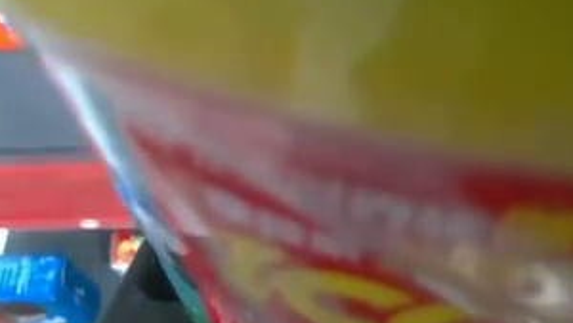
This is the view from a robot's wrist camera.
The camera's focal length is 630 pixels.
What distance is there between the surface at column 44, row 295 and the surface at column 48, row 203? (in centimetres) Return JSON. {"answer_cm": 31.2}
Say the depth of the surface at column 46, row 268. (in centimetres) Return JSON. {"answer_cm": 62.2}
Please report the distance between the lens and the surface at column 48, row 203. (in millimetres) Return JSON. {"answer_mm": 338}
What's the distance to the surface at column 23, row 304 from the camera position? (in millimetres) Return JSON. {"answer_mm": 624}
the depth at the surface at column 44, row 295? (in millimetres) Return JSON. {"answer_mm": 614}
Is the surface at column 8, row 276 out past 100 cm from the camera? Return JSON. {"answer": false}
